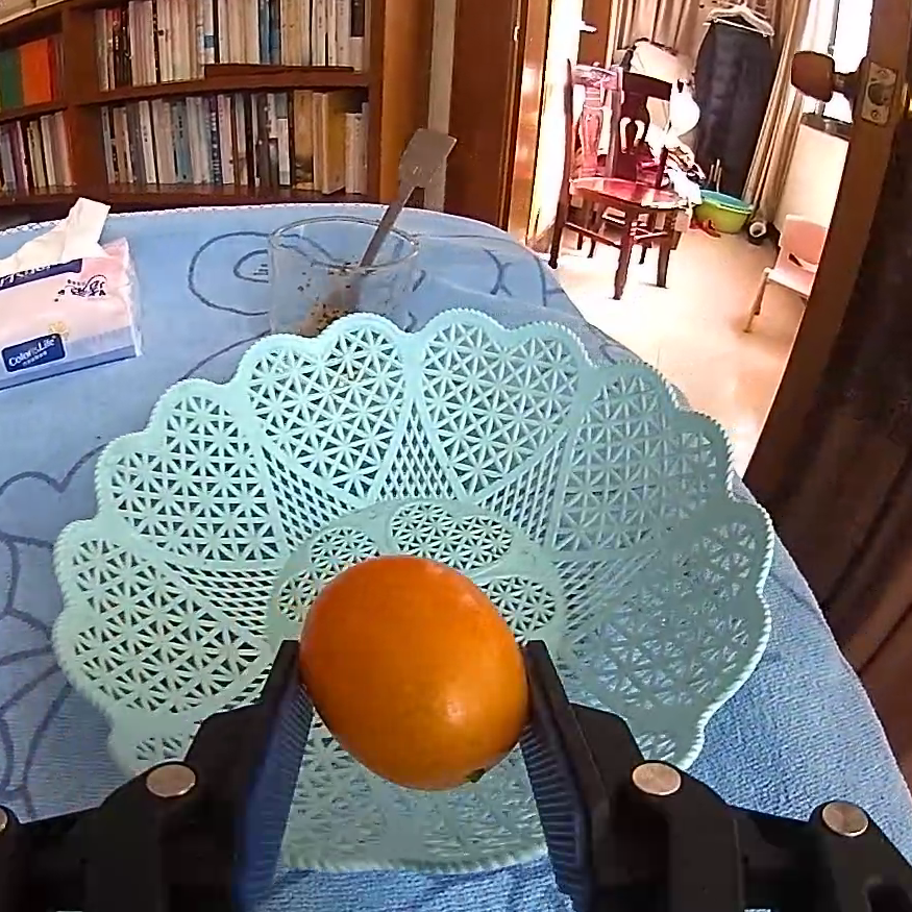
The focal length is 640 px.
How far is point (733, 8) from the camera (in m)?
2.90
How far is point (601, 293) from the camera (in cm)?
247.0
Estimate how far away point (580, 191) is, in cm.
245.8
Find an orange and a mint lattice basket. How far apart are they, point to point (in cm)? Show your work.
Orange: pixel (412, 665), depth ≈ 9.9 cm
Mint lattice basket: pixel (469, 444), depth ≈ 25.9 cm
Offset in the image plane ≈ 5.4 cm
Depth offset = 25.9 − 9.9 = 16.0 cm
Total distance = √(offset in the image plane² + depth offset²) = √(5.4² + 16.0²) = 16.9 cm
